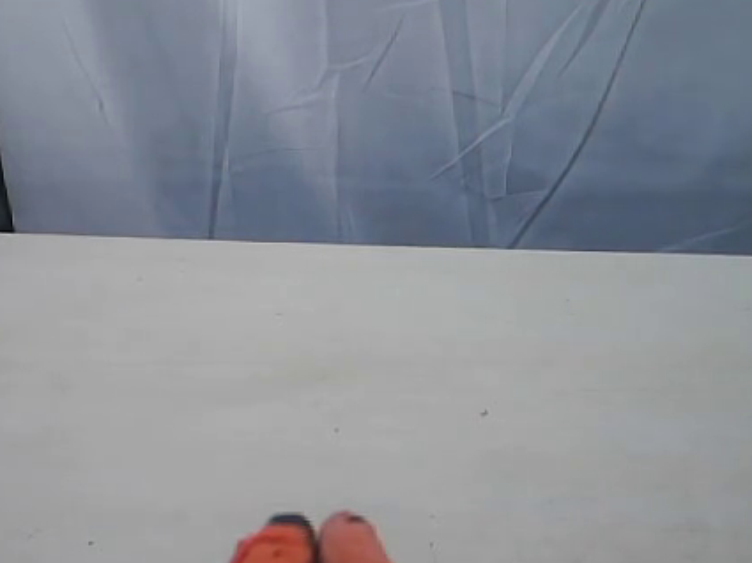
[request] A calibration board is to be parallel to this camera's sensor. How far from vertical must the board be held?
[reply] 25°
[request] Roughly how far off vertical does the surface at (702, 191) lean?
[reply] 2°
